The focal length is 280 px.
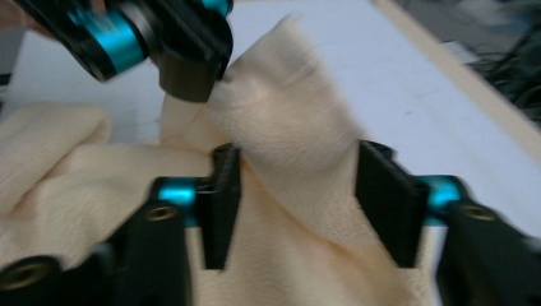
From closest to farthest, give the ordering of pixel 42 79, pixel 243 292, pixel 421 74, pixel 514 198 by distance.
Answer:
pixel 243 292 → pixel 514 198 → pixel 42 79 → pixel 421 74

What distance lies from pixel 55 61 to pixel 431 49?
51.4cm

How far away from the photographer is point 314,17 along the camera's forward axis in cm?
42.4

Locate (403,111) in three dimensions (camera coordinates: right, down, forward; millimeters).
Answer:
(152, -47, 314)

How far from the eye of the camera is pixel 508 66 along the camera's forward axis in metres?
1.23

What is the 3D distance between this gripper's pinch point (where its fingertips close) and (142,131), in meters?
0.21

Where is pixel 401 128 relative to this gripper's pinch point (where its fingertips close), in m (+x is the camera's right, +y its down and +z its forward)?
(0.132, -0.033, 0.185)

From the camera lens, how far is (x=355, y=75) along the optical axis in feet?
1.13

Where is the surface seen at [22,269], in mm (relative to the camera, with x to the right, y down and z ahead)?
(-44, 21, 49)

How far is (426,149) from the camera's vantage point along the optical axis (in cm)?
28.2

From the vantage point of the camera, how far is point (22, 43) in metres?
0.33

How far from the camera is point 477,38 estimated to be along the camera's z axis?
168.7cm

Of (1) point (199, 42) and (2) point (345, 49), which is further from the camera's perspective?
(2) point (345, 49)

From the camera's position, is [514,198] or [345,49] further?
[345,49]

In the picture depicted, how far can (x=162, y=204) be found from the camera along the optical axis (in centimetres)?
6.8

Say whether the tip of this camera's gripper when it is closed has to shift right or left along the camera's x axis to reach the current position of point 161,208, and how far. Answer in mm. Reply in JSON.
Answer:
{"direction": "left", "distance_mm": 35}

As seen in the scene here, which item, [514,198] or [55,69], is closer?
[514,198]

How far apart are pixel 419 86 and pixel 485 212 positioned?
327 millimetres

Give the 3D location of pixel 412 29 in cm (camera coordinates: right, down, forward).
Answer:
(23.7, -20.4, 45.9)

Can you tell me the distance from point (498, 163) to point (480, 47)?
179.7 cm

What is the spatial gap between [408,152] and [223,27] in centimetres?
24.5

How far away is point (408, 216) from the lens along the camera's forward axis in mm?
69

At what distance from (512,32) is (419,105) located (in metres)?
2.11

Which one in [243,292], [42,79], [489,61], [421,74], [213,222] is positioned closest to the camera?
[213,222]

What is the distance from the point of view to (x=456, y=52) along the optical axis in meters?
1.31

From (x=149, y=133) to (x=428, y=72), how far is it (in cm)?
35.0

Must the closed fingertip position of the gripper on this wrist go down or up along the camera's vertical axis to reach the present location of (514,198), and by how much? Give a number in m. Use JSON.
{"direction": "down", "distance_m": 0.036}
